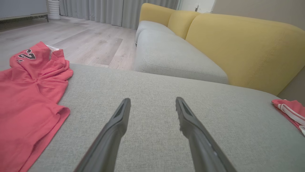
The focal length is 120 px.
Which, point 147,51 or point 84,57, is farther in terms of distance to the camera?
point 84,57

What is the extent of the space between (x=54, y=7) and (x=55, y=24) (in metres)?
0.521

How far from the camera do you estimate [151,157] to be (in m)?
0.173

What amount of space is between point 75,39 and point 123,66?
994 mm

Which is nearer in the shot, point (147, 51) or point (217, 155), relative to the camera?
point (217, 155)

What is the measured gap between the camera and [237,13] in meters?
1.130

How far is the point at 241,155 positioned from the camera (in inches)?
7.99

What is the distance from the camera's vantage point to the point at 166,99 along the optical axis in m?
0.289

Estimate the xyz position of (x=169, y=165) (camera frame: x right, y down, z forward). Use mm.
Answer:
(25, 109, 170)

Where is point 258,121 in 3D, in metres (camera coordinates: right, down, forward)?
(0.276, 0.078, 0.293)

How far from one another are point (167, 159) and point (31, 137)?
0.194m

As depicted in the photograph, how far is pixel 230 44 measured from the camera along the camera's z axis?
783 millimetres

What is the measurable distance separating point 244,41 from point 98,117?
876mm

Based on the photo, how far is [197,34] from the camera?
4.100 feet

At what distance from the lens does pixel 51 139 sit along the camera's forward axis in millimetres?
165

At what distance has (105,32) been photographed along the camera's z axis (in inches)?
91.84

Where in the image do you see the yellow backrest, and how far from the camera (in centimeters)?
[238,48], 71.7 centimeters

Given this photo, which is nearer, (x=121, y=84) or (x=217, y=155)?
(x=217, y=155)
